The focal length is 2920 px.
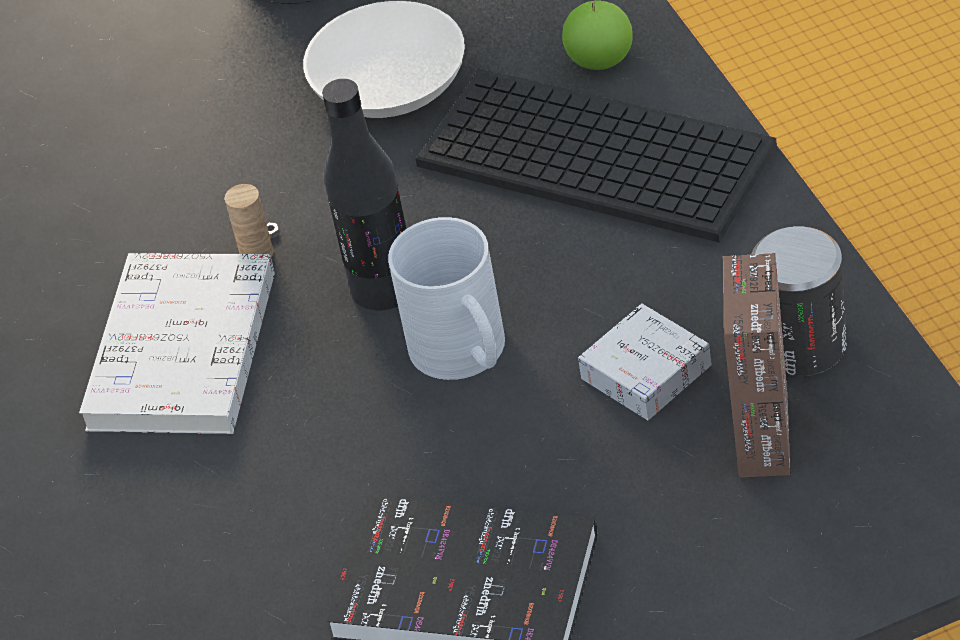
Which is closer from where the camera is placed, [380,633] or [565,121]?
[380,633]

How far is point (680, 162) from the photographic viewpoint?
2606mm

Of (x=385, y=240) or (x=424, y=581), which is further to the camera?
(x=385, y=240)

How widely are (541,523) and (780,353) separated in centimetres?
23.6

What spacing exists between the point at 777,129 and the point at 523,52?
3.757ft

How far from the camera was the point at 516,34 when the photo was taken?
2.782 metres

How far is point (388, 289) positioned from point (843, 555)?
1.590ft

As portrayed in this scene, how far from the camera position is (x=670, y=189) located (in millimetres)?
2583

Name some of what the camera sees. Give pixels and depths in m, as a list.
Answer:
- mug [447, 298]: 2.411 m
- cylinder [248, 220]: 2.571 m

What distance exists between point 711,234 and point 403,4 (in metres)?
0.423

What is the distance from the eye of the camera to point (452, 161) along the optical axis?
2650 millimetres

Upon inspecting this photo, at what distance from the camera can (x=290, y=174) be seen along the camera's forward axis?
268.8 cm

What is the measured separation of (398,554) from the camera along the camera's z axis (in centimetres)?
232.7

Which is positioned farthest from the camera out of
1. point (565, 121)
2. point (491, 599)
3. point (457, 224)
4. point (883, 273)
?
point (883, 273)

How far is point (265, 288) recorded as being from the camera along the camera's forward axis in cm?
257.0

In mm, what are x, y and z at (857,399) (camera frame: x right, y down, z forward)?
(311, 65, 2406)

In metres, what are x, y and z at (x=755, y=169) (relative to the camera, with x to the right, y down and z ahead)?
(0.244, -0.134, 2.592)

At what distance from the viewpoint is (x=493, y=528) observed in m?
2.332
